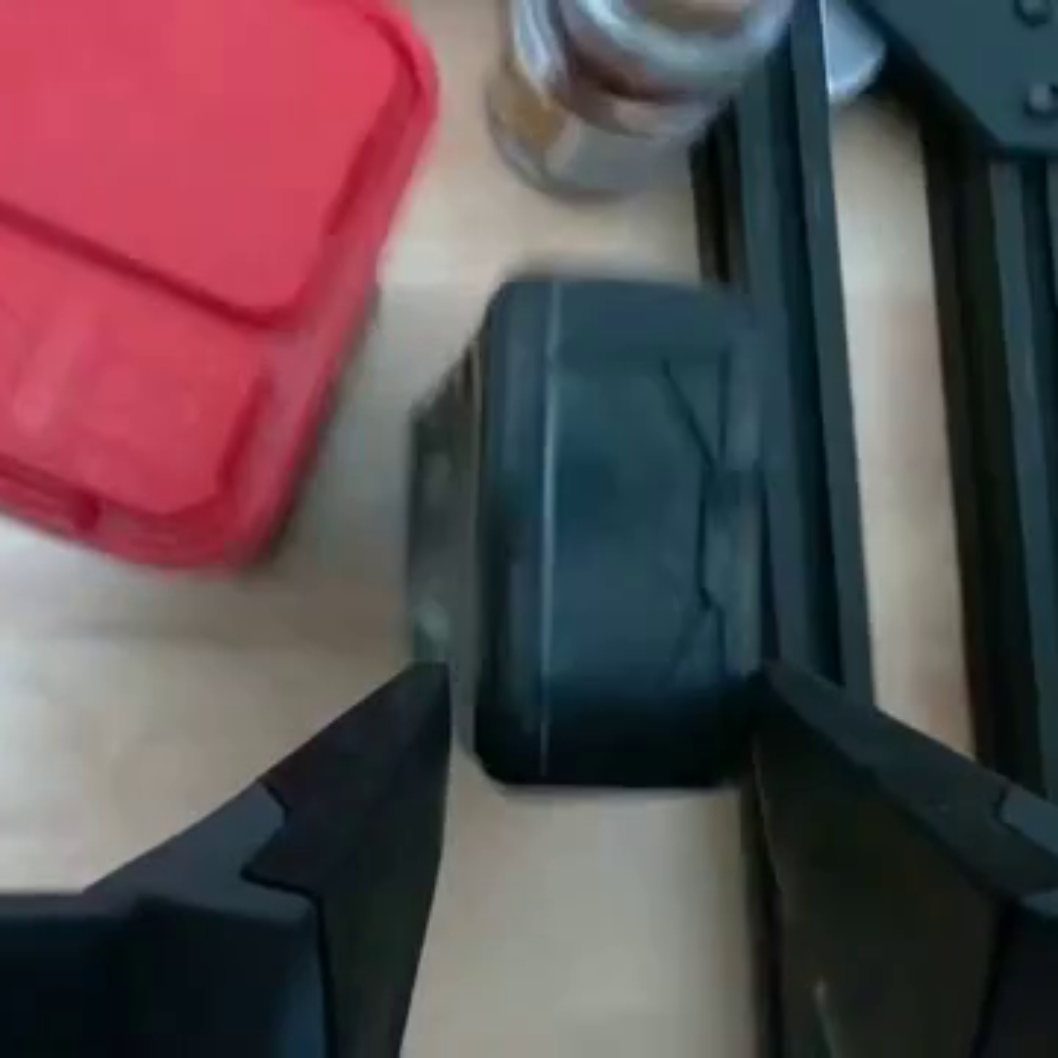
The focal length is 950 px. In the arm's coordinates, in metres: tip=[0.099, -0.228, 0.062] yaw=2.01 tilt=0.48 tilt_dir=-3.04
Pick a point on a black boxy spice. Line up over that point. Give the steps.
Black boxy spice: pixel (609, 530)
Where the gripper would land: (599, 692)
Error right in the picture ≈ -0.003 m
Error up in the picture ≈ 0.018 m
Picture right, in the arm's axes = (cos(yaw), sin(yaw)) = (cos(2.01), sin(2.01)) = (-0.425, 0.905)
Picture up, in the arm's axes = (-sin(yaw), cos(yaw)) = (-0.905, -0.425)
Move = error right × picture right + error up × picture up = -0.003 × (-0.425, 0.905) + 0.018 × (-0.905, -0.425) = (-0.015, -0.010) m
Target = tip + move = (0.099, -0.228) + (-0.015, -0.010) = (0.084, -0.238) m
Length of the move = √((-0.015)² + (-0.010)²) = 0.018 m
Lined up already (within 0.02 m)? 0.018 < 0.02, so yes
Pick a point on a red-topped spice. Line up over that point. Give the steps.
Red-topped spice: pixel (110, 280)
Where the gripper would land: (599, 692)
Error right in the picture ≈ -0.052 m
Error up in the picture ≈ 0.041 m
Picture right, in the arm's axes = (cos(yaw), sin(yaw)) = (cos(2.01), sin(2.01)) = (-0.425, 0.905)
Picture up, in the arm's axes = (-sin(yaw), cos(yaw)) = (-0.905, -0.425)
Move = error right × picture right + error up × picture up = -0.052 × (-0.425, 0.905) + 0.041 × (-0.905, -0.425) = (-0.015, -0.064) m
Target = tip + move = (0.099, -0.228) + (-0.015, -0.064) = (0.084, -0.292) m
Length of the move = √((-0.015)² + (-0.064)²) = 0.066 m
Lined up already (within 0.02 m)? 0.066 ≥ 0.02, so no
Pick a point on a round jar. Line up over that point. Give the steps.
Round jar: pixel (639, 92)
Where the gripper would land: (599, 692)
Error right in the picture ≈ 0.015 m
Error up in the picture ≈ 0.091 m
Picture right, in the arm's axes = (cos(yaw), sin(yaw)) = (cos(2.01), sin(2.01)) = (-0.425, 0.905)
Picture up, in the arm's axes = (-sin(yaw), cos(yaw)) = (-0.905, -0.425)
Move = error right × picture right + error up × picture up = 0.015 × (-0.425, 0.905) + 0.091 × (-0.905, -0.425) = (-0.089, -0.025) m
Target = tip + move = (0.099, -0.228) + (-0.089, -0.025) = (0.010, -0.253) m
Length of the move = √((-0.089)² + (-0.025)²) = 0.092 m
Lined up already (within 0.02 m)? 0.092 ≥ 0.02, so no
